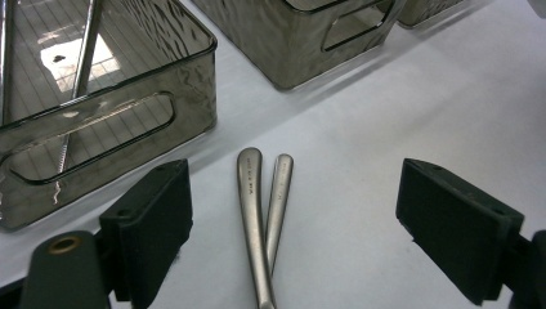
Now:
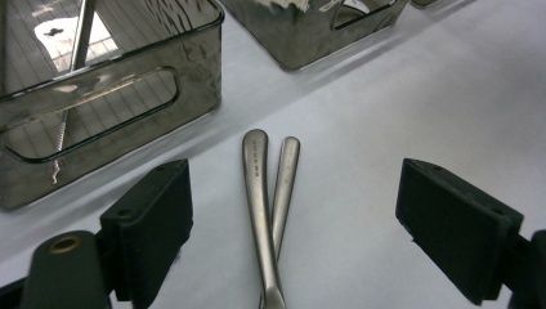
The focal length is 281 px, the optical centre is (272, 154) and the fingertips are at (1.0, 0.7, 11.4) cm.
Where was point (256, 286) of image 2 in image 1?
[251, 301]
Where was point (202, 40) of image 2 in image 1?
[198, 65]
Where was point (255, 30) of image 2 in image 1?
[249, 52]
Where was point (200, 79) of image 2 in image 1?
[196, 101]
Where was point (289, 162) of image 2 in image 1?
[282, 179]
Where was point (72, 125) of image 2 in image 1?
[73, 147]
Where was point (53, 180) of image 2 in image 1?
[54, 201]
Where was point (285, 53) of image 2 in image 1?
[278, 74]
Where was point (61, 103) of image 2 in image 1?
[63, 128]
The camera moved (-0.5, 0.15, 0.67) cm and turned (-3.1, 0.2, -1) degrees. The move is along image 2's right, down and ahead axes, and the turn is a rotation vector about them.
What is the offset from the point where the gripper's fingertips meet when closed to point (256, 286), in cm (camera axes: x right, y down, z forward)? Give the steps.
In image 1: (251, 301)
Lens distortion: small
Corrected for the turn = (251, 301) rotated by (3.1, -0.2, 1) degrees = (248, 282)
Parallax in x = 248 − 256 = -8 px, too small to triangulate
Depth ≈ 15.8 cm
Right of the camera = (x − centre x) × depth ÷ focal length = (256 − 272) × 15.8 ÷ 281 = -0.9 cm
Down from the camera = (y − centre y) × depth ÷ focal length = (286 − 154) × 15.8 ÷ 281 = 7.4 cm
Offset = (right, down, depth) − fingertips = (-0.9, 7.4, 15.8) − (1.0, 0.7, 11.4) = (-1.9, 6.7, 4.4) cm
Would closing now pinch that exact spot? no
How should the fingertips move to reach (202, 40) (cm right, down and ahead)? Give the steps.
In image 1: (198, 65)
Lens distortion: small
Corrected for the turn = (198, 65) rotated by (3.1, -0.2, 1) degrees = (197, 47)
Parallax in y = 47 − 40 = 7 px, too small to triangulate
Depth ≈ 14.6 cm
Right of the camera = (x − centre x) × depth ÷ focal length = (202 − 272) × 14.6 ÷ 281 = -3.6 cm
Down from the camera = (y − centre y) × depth ÷ focal length = (40 − 154) × 14.6 ÷ 281 = -5.9 cm
Offset = (right, down, depth) − fingertips = (-3.6, -5.9, 14.6) − (1.0, 0.7, 11.4) = (-4.6, -6.6, 3.2) cm
Would closing now pinch that exact spot? no
